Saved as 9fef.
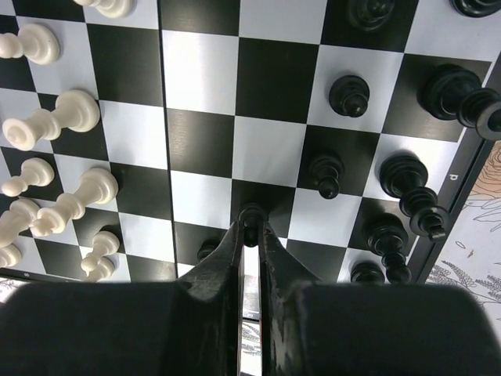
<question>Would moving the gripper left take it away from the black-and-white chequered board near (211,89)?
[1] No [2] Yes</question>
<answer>1</answer>
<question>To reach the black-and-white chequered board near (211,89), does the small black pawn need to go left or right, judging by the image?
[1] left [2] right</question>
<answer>1</answer>
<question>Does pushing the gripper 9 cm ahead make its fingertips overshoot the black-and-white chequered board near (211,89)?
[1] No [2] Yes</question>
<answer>2</answer>
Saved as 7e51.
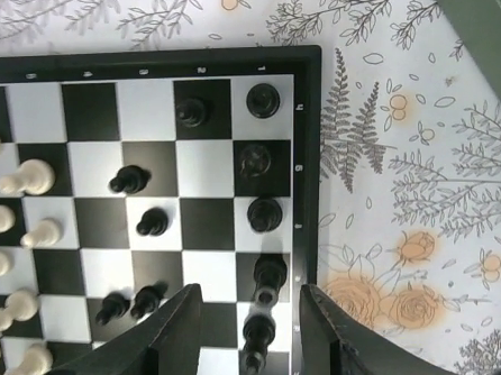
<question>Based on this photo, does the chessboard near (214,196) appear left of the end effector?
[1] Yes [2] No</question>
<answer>1</answer>
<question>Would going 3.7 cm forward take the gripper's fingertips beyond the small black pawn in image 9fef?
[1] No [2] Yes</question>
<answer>2</answer>
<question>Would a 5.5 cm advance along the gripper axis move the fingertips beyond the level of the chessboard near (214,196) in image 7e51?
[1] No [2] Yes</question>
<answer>1</answer>
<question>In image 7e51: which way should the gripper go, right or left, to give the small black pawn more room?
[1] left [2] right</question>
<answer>2</answer>
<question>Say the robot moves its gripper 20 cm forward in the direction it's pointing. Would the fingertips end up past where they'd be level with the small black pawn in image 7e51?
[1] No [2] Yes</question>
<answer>2</answer>
